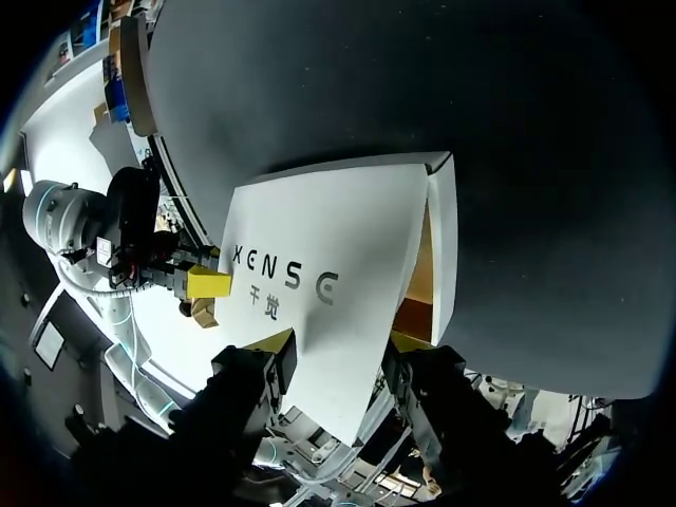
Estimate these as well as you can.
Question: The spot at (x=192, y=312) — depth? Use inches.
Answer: about 74.3 inches

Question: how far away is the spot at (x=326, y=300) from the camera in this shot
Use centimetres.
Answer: about 10.6 centimetres

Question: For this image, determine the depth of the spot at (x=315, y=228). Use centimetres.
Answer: about 11.6 centimetres

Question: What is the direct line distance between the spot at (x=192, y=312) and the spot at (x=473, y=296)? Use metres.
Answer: about 2.454 metres

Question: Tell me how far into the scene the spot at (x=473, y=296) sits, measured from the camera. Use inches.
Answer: about 6.1 inches

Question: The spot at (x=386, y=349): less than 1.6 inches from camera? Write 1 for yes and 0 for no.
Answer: 0

